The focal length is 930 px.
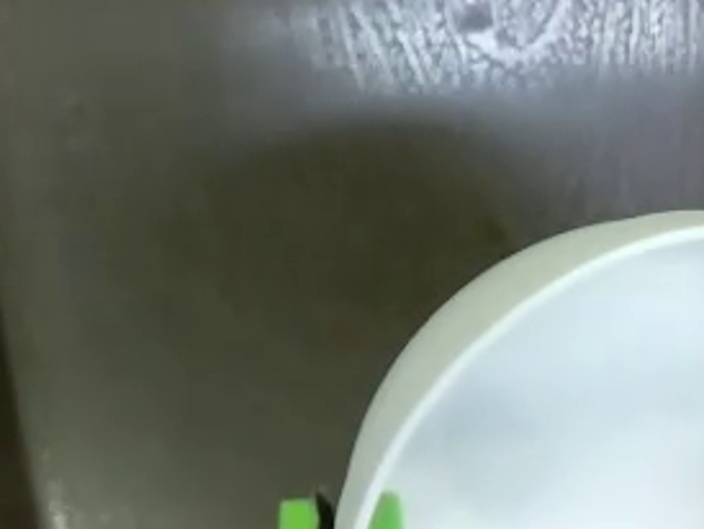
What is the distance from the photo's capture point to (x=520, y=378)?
0.152 metres

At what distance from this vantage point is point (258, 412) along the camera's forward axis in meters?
0.237

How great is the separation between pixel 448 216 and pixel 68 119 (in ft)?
0.313

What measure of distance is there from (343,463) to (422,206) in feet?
0.236

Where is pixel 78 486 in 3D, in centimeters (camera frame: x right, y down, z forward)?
(-7.1, 5.9, 23.3)

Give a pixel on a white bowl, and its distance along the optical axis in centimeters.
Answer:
[666,435], 16.2 centimeters

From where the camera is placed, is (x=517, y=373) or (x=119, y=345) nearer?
(x=517, y=373)

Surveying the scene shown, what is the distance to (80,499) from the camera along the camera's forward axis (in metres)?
0.234

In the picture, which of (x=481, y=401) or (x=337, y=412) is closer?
(x=481, y=401)

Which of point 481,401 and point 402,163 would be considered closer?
point 481,401

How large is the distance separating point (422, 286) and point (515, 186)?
3.4 cm

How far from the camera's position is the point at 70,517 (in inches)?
9.26

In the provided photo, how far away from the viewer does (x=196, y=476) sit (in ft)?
0.784

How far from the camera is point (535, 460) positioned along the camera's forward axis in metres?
0.160

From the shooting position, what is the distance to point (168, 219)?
217 millimetres

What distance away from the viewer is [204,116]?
0.693 ft

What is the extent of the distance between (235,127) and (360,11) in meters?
0.040

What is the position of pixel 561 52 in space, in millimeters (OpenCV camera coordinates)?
(53, -52, 225)
